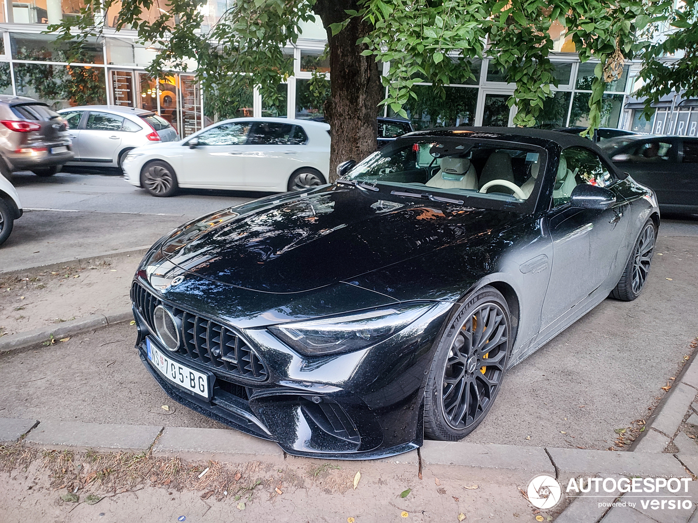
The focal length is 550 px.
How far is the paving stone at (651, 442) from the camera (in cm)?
286.9
